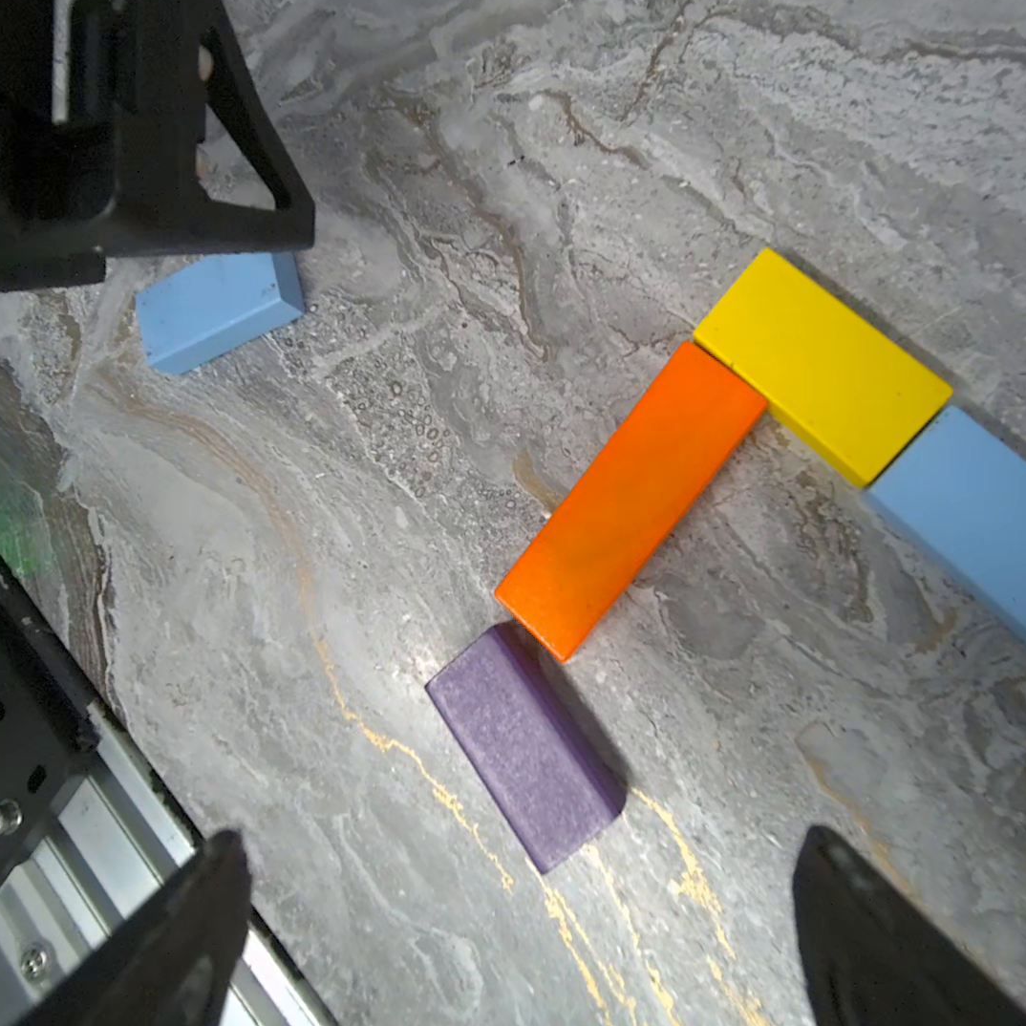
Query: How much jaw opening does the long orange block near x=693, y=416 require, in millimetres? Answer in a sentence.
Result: The long orange block near x=693, y=416 measures 29 mm across.
